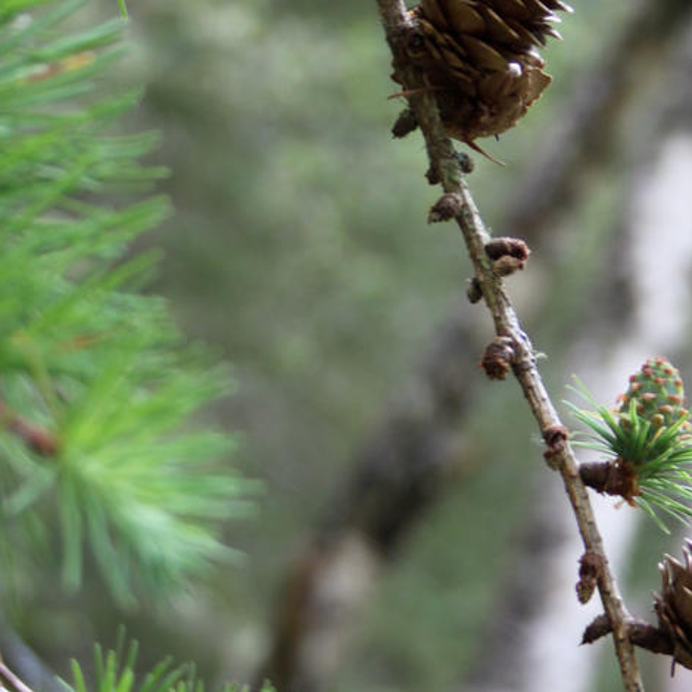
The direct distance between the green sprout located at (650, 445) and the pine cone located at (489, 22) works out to 0.082 m.
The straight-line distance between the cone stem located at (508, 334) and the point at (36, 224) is 0.104 m.
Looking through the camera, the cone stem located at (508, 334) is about 0.366 m away.
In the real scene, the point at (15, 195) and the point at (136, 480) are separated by 0.043 m, point to point.
